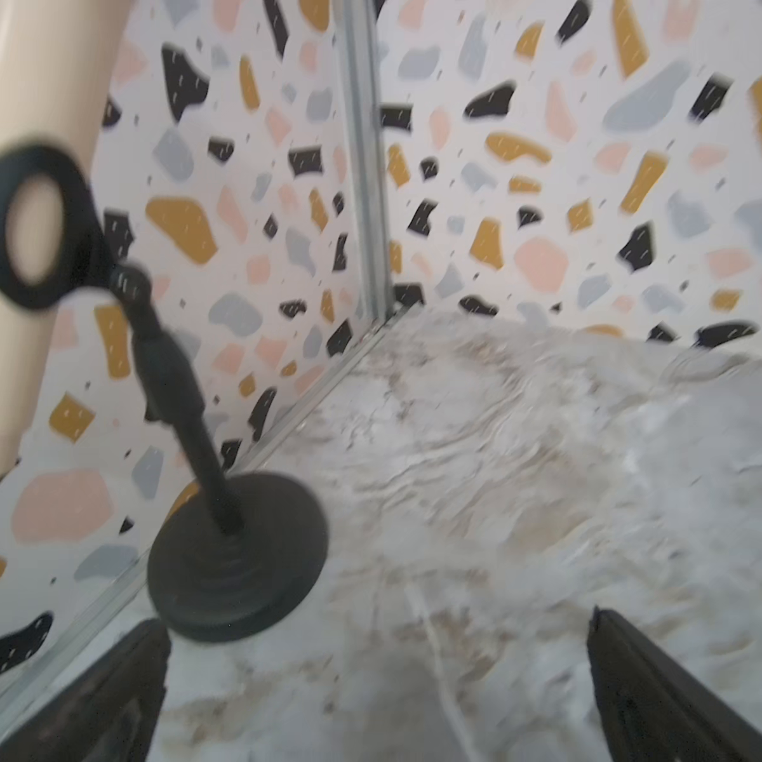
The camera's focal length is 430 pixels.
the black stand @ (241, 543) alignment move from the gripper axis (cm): left: 8.4 and down: 11.0
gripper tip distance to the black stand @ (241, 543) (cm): 19.5
